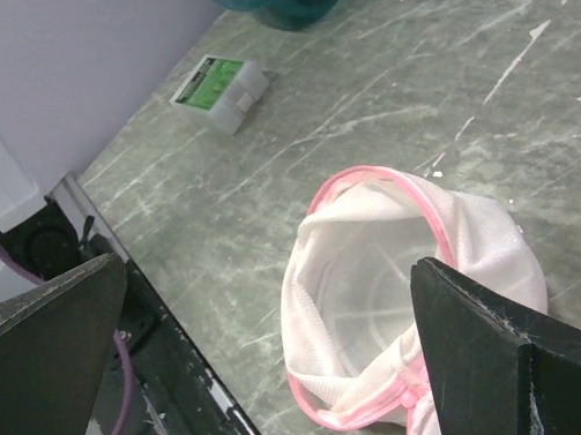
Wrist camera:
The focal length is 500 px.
Prompt: What's the depth to the spot at pixel [305, 186]? (Unit: cm) Tell me briefly.
Response: That's 50.2 cm.

Prompt: Camera-wise, the spot at pixel [183, 355] or the spot at pixel [297, 22], which is closer? Tell me briefly.
Response: The spot at pixel [183, 355] is closer.

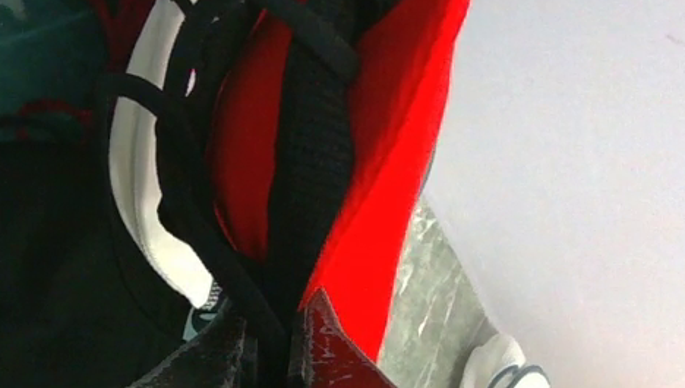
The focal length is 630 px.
Prompt: What's the depth to the spot at pixel [545, 110]? (Unit: cm) Tell me briefly.
Response: That's 45.1 cm.

Prompt: Camera-wise, the spot at pixel [445, 188] or the spot at pixel [669, 38], which is closer? Tell me briefly.
Response: The spot at pixel [669, 38] is closer.

